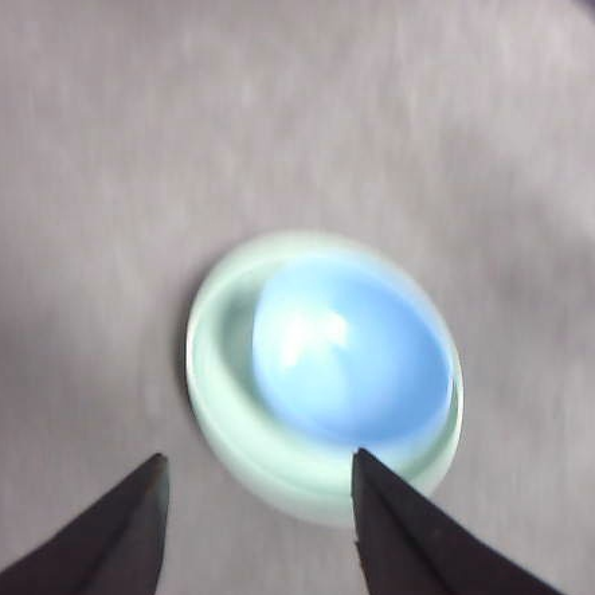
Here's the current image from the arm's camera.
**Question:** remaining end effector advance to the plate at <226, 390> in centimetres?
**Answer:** 25.3

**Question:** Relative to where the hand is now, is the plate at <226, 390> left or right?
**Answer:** left

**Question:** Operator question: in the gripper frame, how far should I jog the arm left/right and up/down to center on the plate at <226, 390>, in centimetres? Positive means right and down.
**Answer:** [-2.5, 11.0]

